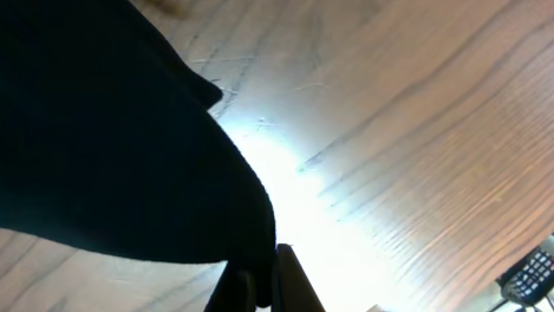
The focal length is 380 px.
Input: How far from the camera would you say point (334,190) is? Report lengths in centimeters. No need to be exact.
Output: 23 centimeters
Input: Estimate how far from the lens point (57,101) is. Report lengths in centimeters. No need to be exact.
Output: 15 centimeters
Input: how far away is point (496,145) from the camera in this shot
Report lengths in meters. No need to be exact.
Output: 0.26 meters
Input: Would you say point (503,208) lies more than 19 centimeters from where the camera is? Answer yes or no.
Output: Yes
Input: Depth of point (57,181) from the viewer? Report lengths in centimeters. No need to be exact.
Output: 17 centimeters
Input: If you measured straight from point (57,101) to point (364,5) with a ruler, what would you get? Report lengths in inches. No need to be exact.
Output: 6 inches
